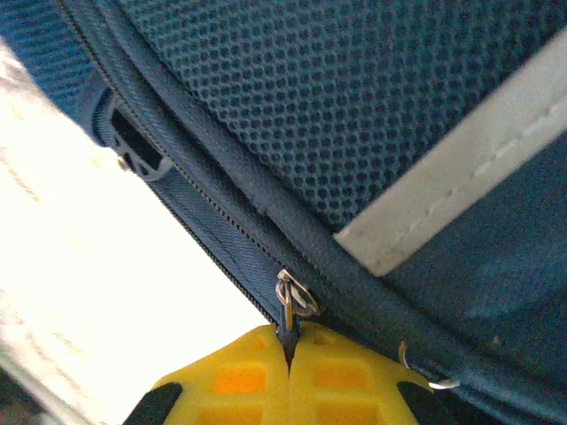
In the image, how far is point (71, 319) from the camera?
0.273 metres

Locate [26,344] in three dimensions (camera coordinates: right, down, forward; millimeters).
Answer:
(-245, 125, 324)

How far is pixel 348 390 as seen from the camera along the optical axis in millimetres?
61

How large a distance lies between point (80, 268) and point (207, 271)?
0.405ft

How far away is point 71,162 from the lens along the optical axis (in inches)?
8.99

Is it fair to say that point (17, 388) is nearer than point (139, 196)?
No

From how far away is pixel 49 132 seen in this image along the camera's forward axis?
0.763ft

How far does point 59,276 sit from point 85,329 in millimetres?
46

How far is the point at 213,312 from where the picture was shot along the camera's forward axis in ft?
0.642

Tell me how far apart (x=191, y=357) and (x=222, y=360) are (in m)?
0.160

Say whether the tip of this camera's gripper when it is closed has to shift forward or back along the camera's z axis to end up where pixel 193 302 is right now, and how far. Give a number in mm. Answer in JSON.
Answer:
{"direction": "forward", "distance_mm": 108}

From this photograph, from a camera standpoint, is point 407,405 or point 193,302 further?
point 193,302

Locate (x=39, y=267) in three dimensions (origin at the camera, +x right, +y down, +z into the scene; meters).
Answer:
(-0.201, 0.045, 0.280)

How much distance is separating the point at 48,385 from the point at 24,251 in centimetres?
13.5

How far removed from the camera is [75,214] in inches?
9.41

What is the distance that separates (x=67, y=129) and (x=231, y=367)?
21.7 cm

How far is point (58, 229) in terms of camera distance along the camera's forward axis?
0.254 m

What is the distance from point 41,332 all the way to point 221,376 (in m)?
0.318

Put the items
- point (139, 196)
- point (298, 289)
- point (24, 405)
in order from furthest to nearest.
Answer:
1. point (24, 405)
2. point (139, 196)
3. point (298, 289)

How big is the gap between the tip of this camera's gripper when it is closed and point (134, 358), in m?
0.197

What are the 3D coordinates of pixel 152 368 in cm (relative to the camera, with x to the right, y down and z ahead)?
(-9.0, 10.7, 23.6)

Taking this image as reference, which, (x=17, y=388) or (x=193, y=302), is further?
(x=17, y=388)

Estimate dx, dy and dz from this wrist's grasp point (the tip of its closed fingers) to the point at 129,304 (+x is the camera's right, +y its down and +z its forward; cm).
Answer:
(-10.6, 2.6, 13.9)

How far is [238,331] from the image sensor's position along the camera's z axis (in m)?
0.189

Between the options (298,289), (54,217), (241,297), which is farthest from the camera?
(54,217)

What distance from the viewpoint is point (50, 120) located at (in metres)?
0.229

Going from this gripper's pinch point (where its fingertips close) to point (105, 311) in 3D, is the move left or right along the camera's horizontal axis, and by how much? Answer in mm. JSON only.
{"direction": "left", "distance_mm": 130}
